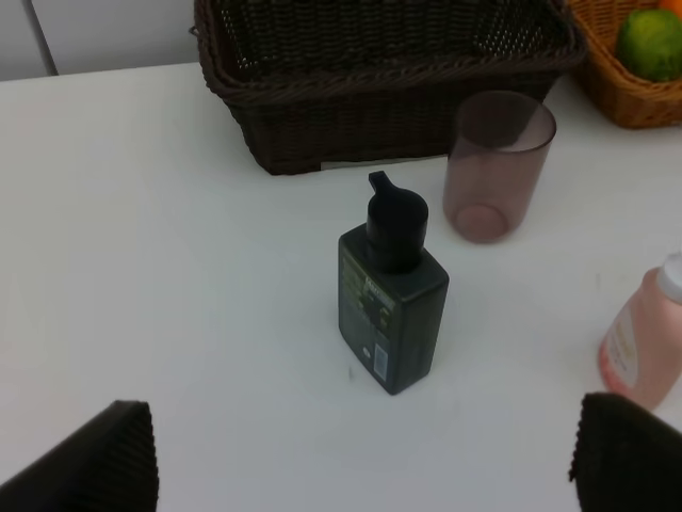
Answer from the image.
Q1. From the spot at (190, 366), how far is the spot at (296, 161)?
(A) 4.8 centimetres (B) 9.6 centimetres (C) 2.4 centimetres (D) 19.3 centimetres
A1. (D)

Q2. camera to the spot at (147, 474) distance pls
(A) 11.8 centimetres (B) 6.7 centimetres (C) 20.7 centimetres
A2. (A)

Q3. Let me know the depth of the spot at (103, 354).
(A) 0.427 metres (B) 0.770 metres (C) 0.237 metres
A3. (A)

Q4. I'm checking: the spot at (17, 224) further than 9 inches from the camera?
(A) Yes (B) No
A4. (A)

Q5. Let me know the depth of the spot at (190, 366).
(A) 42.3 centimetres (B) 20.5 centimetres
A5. (A)

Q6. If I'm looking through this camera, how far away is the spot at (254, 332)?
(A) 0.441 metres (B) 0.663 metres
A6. (A)

